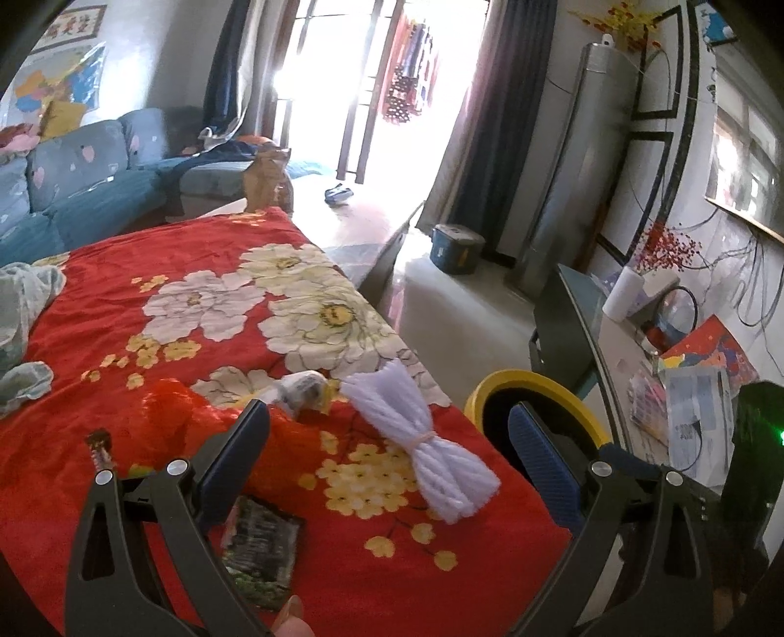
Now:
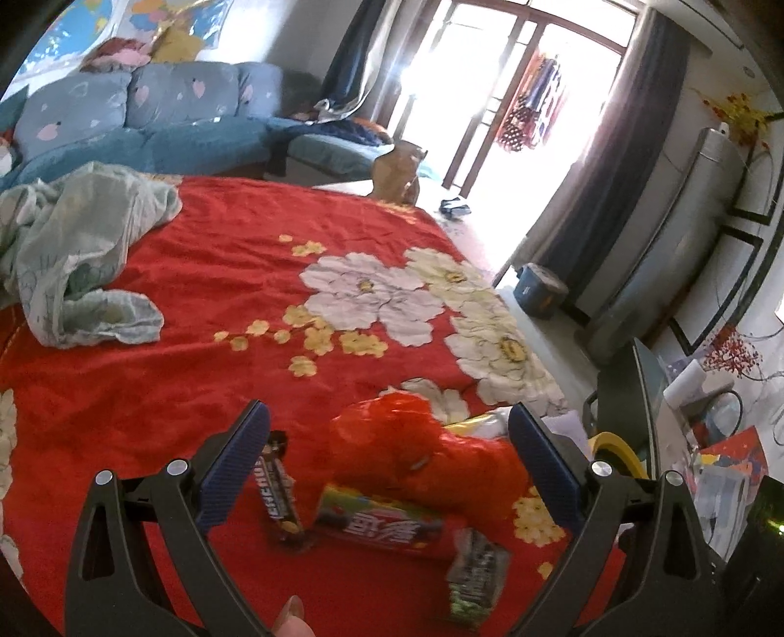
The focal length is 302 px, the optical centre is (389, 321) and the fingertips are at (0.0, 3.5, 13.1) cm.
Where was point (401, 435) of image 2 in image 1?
[162, 416]
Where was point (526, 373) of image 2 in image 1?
[352, 334]
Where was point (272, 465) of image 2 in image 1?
[100, 454]
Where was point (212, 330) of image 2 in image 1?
[80, 371]
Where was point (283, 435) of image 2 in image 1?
[108, 434]
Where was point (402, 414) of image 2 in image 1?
[158, 397]
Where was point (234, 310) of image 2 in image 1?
[94, 353]
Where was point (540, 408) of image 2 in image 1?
[366, 365]
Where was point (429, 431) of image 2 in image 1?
[180, 407]
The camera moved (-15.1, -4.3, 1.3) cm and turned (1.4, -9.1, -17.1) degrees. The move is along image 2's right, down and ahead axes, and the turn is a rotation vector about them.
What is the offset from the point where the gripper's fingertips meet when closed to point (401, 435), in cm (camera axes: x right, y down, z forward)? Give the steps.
Match in image 1: (162, 416)
Lens distortion: too large to triangulate
Estimated depth ≈ 16.7 cm
Right of the camera ≈ 0.7 cm
Down from the camera ≈ 6.7 cm
Offset = (right, down, depth) - fingertips = (0.7, 6.7, 16.7) - (0.0, 3.5, 13.1) = (0.7, 3.2, 3.6) cm
Between the fingers? no
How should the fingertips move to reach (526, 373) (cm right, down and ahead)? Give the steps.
Match in image 1: (352, 334)
Lens distortion: too large to triangulate
Estimated depth ≈ 32.1 cm
Right of the camera ≈ 16.0 cm
Down from the camera ≈ 6.0 cm
Offset = (right, down, depth) - fingertips = (16.0, 6.0, 32.1) - (0.0, 3.5, 13.1) = (16.0, 2.5, 19.0) cm
Between the fingers? no
